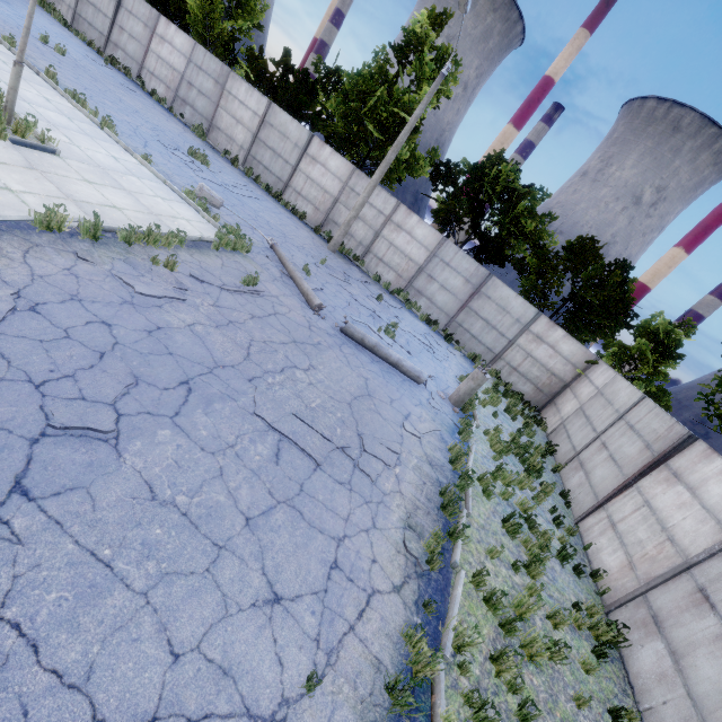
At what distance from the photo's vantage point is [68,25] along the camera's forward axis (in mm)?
20797

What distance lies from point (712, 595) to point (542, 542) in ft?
8.73

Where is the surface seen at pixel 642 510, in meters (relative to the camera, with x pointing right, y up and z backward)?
(6.68, -3.55, -8.57)

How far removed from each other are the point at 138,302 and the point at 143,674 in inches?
206

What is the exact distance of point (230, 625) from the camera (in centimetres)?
339

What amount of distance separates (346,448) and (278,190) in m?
17.9

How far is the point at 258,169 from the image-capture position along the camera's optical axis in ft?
65.7

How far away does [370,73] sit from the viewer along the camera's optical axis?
60.3 ft

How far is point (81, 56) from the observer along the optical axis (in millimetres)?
17781

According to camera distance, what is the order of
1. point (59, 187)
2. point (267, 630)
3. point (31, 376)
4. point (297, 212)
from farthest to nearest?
point (297, 212)
point (59, 187)
point (31, 376)
point (267, 630)

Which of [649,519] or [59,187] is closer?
[59,187]

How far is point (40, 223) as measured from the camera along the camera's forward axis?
6.00m

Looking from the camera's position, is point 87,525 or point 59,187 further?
point 59,187

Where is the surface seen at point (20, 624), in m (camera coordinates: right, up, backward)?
(-2.47, -1.91, -2.62)

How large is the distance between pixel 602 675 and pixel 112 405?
8597 mm

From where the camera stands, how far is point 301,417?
6.36 m

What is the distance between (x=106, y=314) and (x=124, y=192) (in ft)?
17.9

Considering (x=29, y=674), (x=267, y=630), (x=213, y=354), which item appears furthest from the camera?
(x=213, y=354)

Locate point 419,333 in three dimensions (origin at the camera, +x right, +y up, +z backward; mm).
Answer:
(2555, 1215, -15875)

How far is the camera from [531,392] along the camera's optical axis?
18000 mm

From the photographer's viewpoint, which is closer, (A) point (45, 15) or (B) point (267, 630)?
(B) point (267, 630)

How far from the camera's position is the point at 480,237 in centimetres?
2266

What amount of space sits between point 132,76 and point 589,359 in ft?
97.7
